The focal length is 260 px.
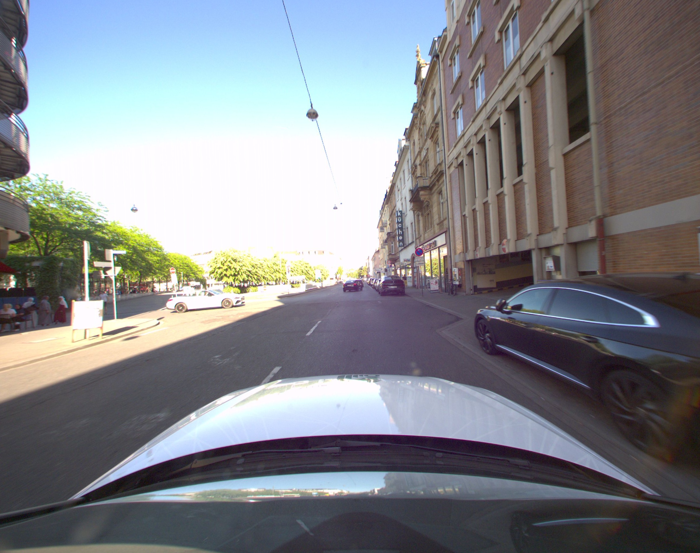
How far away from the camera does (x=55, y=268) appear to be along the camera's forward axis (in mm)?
23146

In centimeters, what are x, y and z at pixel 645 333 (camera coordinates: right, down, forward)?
(243, 49, 219)

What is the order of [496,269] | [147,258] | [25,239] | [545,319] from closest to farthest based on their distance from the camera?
[545,319] → [25,239] → [496,269] → [147,258]

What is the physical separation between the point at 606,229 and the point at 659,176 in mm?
1491

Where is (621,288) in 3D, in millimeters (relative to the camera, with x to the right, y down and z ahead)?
(2686, 133, 2639)

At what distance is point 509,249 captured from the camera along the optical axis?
10.8 m

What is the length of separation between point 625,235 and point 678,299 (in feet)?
18.5

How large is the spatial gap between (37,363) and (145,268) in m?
53.3

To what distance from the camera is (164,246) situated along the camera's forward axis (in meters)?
58.3

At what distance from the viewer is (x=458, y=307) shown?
459 inches

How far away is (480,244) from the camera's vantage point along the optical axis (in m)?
13.4

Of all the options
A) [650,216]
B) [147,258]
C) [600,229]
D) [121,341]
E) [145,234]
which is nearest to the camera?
[650,216]

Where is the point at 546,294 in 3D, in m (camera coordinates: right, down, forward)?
(2.56, 0.26, 3.50)

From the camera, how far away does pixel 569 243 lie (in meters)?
8.12

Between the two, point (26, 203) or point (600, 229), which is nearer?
point (600, 229)

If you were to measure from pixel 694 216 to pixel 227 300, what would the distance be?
65.0 ft

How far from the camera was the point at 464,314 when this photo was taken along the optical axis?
989cm

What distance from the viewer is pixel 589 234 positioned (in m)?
6.96

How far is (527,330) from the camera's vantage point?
11.8ft

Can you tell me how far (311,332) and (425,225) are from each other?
19.9m

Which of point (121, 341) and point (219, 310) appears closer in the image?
point (121, 341)

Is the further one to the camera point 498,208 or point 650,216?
point 498,208

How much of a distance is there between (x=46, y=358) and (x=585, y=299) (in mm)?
11191
